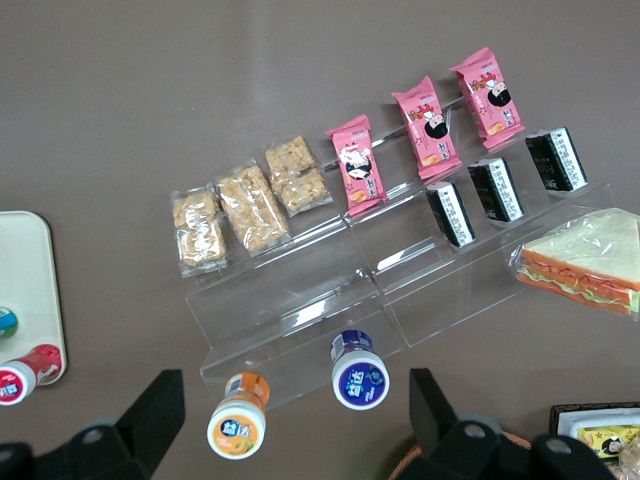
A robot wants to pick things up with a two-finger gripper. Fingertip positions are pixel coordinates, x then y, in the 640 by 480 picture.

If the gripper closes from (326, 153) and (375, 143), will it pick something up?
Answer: Yes

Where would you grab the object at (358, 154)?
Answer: [[332, 175], [379, 162]]

